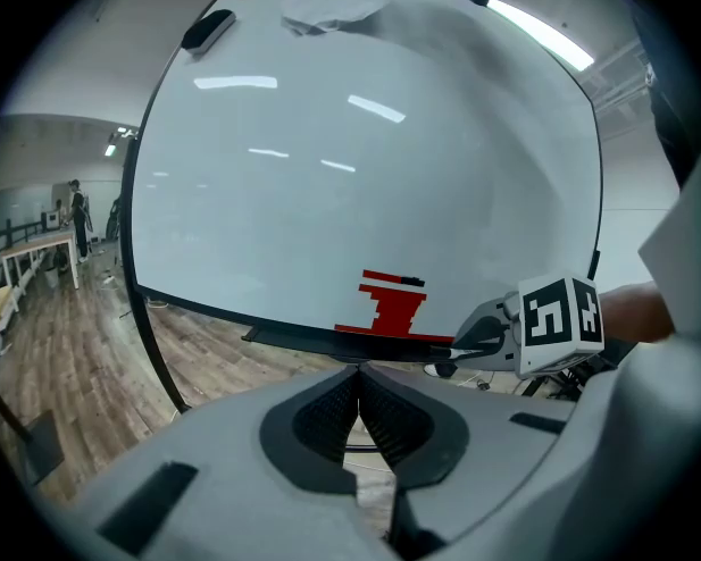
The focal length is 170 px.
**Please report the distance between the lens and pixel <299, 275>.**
About 236 millimeters

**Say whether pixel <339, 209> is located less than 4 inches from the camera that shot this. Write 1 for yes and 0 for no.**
0

